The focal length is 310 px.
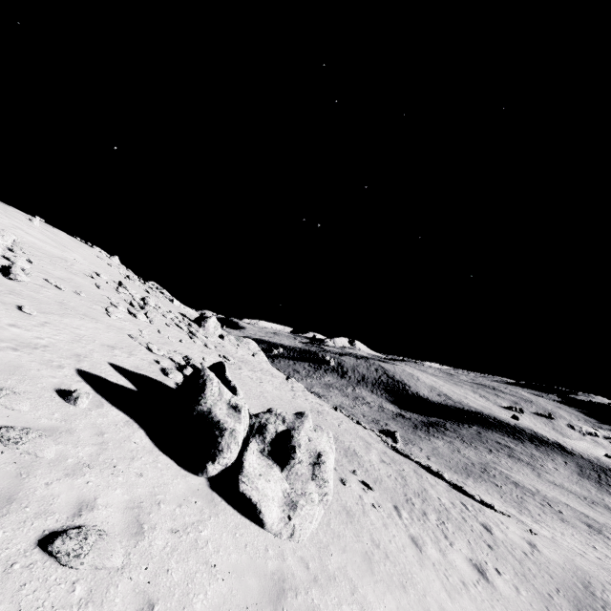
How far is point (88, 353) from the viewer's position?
445 inches

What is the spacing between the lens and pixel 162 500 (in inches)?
276

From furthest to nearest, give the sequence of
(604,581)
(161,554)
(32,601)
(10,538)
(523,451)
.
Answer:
1. (523,451)
2. (604,581)
3. (161,554)
4. (10,538)
5. (32,601)

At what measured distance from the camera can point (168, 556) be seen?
19.1 feet

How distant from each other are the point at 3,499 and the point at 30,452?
1169 millimetres

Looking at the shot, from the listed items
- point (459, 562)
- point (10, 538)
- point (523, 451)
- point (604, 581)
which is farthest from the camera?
point (523, 451)

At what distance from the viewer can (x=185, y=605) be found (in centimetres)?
518

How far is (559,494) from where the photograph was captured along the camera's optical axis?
44.0m

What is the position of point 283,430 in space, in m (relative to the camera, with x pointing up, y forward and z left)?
(-4.37, 10.73, 0.79)

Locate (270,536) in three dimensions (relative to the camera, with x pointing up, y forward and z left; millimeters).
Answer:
(-5999, 7949, 907)

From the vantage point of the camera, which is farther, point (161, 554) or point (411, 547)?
point (411, 547)

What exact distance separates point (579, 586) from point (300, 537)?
1681 cm

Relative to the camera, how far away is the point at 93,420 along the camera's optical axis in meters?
8.09

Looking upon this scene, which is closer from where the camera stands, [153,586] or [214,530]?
[153,586]

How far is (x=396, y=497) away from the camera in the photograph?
1609 centimetres

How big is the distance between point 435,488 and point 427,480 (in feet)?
2.88

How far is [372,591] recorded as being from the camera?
26.9 feet

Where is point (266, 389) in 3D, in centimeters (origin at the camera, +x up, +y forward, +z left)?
(-682, 2494, 316)

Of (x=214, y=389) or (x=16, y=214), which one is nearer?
(x=214, y=389)

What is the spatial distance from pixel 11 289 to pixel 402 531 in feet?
61.3

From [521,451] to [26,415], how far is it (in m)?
79.9

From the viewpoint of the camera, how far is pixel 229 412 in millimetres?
9781

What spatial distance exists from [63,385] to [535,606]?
1901 centimetres
